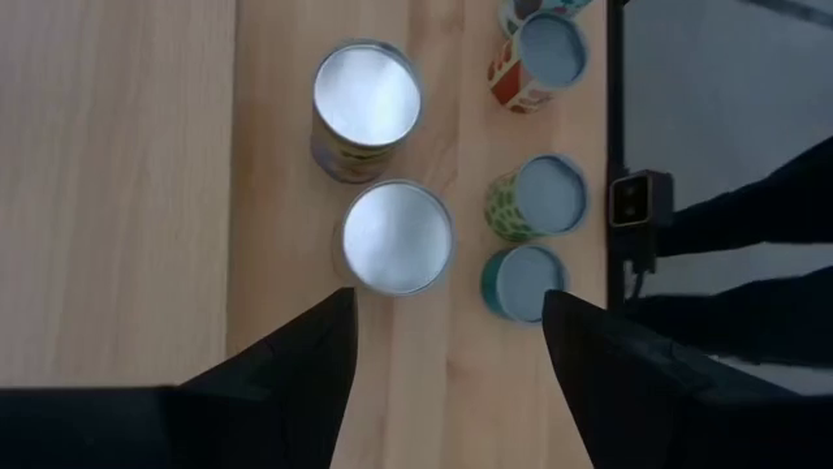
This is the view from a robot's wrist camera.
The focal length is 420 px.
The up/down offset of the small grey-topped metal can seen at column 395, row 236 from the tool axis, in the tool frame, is 3 centimetres down.
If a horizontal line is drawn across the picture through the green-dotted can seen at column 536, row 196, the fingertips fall below it.
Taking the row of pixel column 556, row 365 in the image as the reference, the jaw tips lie above it.
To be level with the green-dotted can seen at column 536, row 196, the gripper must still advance 22 centimetres.
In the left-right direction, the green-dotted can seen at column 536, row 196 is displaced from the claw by 8 centimetres to the right.
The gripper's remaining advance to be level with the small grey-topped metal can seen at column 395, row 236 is 13 centimetres.
